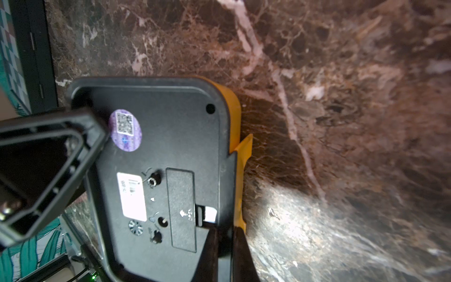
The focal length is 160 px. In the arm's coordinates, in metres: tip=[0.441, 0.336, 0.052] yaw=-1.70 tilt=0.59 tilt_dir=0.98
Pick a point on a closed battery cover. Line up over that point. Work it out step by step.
Closed battery cover: pixel (181, 210)
Going straight down, the gripper lands at: (248, 204)
Error right in the picture ≈ -0.027 m
Error up in the picture ≈ 0.010 m, after correcting for the viewing angle (in raw pixels, the point is below the landing spot)
Picture right, in the arm's axes = (cos(yaw), sin(yaw)) = (cos(-1.70), sin(-1.70)) = (-0.129, -0.992)
Picture up, in the arm's axes = (-sin(yaw), cos(yaw)) = (0.992, -0.129)
Move = error right × picture right + error up × picture up = -0.027 × (-0.129, -0.992) + 0.010 × (0.992, -0.129) = (0.013, 0.025) m
Target = tip + move = (0.441, 0.336) + (0.013, 0.025) = (0.454, 0.361) m
Length of the move = √(0.013² + 0.025²) = 0.028 m
Already lined up (within 0.02 m)? 0.028 ≥ 0.02, so no
